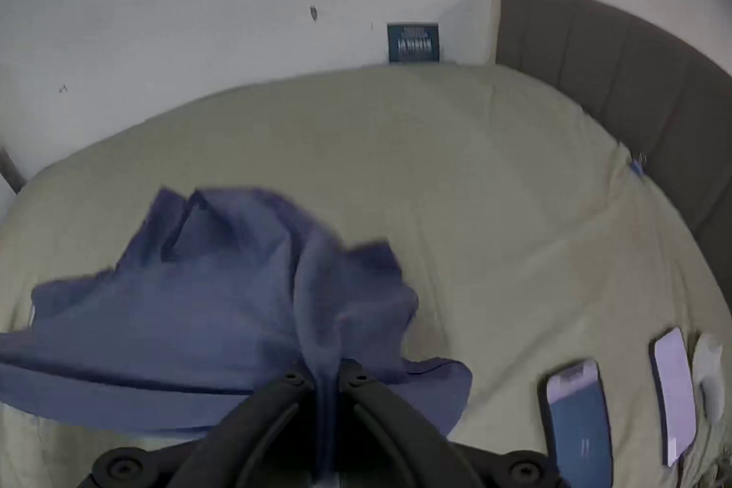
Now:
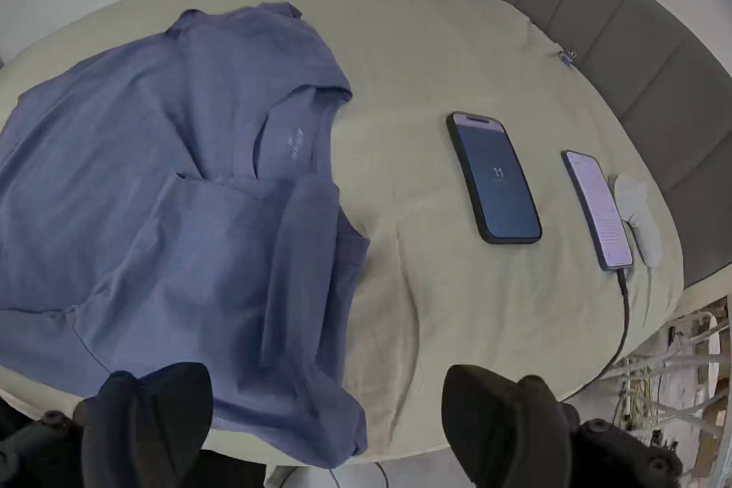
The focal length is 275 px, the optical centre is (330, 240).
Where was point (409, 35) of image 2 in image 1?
[480, 219]
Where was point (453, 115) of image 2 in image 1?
[547, 381]
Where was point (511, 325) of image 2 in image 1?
out of view
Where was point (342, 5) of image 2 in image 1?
[381, 163]
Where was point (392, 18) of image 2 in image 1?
[450, 180]
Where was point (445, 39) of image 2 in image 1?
[522, 208]
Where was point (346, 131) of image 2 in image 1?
hidden
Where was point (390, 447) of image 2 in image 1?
out of view
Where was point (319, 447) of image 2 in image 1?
out of view
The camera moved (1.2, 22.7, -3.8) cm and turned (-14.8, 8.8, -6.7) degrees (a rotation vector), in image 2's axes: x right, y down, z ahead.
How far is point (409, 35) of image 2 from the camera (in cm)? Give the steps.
In image 1: (480, 219)
Lens distortion: too large to triangulate
Depth ~ 32.8 cm
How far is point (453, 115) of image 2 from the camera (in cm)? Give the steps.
In image 1: (547, 381)
Lens distortion: too large to triangulate
Depth ~ 25.8 cm
